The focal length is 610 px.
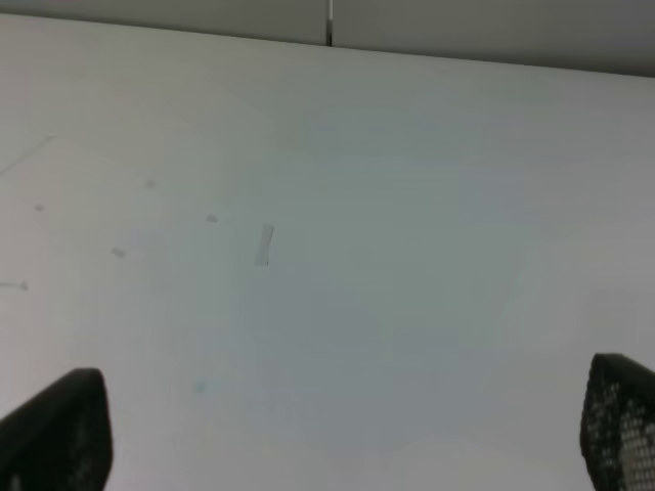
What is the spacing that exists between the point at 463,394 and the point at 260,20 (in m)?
0.474

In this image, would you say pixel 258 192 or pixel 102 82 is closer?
pixel 258 192

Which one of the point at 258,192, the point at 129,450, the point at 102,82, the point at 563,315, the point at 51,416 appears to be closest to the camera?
the point at 51,416

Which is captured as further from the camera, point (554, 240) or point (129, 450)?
point (554, 240)

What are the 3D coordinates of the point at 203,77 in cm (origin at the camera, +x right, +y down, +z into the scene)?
(-12.6, -17.9, 64.3)

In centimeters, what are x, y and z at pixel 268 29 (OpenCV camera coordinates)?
(-6.3, -24.6, 69.2)

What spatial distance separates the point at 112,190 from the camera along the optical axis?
1.737 feet

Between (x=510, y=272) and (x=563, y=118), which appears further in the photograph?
(x=563, y=118)

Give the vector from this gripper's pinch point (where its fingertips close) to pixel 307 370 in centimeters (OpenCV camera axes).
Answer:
(-1.6, 5.1, 29.8)

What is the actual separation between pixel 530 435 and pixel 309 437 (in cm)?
13.8

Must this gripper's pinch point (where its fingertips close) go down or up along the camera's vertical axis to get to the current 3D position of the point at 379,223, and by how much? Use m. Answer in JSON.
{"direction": "up", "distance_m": 0.053}

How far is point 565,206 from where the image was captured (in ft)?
1.721

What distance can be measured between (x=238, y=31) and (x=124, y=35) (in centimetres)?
12.7

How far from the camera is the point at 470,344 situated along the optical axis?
1.422ft

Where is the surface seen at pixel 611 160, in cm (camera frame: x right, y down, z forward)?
(25.9, -8.1, 56.4)

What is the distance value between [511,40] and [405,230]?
0.298 metres

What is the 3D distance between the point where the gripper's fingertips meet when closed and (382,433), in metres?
0.285

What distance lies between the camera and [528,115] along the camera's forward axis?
23.91 inches

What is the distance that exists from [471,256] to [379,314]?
9.4 cm

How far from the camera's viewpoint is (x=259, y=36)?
2.298ft

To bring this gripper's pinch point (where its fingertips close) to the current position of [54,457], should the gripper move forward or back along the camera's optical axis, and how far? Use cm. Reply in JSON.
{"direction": "back", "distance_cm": 2.2}

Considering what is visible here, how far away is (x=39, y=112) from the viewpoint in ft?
1.968

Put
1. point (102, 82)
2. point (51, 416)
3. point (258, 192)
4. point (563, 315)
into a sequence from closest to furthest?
point (51, 416) < point (563, 315) < point (258, 192) < point (102, 82)

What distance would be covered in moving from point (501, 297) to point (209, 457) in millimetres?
237

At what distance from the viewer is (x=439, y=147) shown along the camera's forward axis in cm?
57.3

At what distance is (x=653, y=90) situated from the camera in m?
0.635

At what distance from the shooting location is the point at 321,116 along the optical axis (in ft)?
1.975
